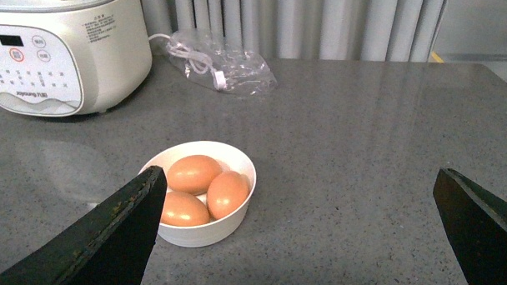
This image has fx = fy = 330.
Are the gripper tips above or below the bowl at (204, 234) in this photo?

Above.

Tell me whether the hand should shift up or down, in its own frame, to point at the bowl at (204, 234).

Down.

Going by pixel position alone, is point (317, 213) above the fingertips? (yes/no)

No.

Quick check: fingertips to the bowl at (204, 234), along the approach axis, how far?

~12.1 cm.

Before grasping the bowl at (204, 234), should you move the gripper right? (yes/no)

No.

